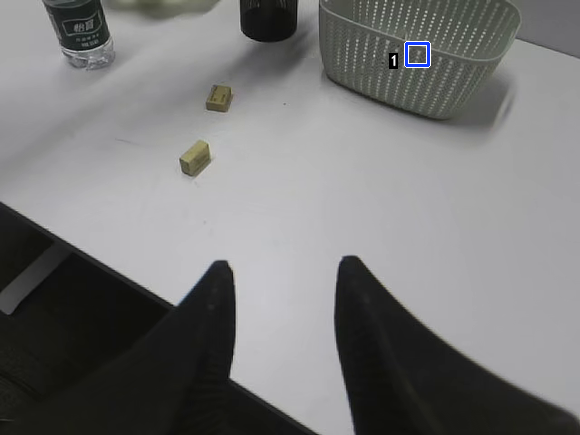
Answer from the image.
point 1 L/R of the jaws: Right
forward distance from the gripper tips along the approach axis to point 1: 0.365m
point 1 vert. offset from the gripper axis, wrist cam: Up: 0.021m
